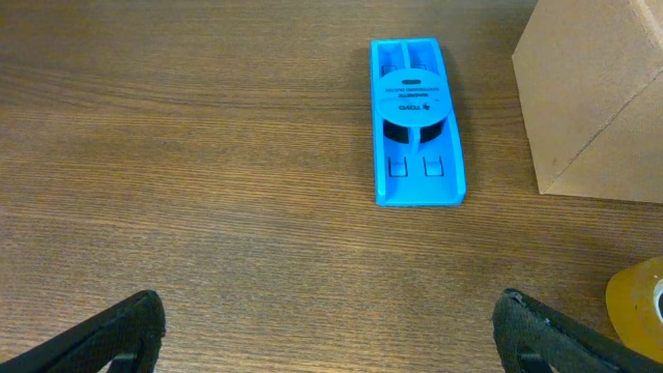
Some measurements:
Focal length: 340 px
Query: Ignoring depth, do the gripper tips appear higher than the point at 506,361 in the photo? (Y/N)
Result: Y
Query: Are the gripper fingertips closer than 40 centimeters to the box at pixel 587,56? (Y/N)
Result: Y
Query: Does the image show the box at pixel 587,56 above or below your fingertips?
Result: above
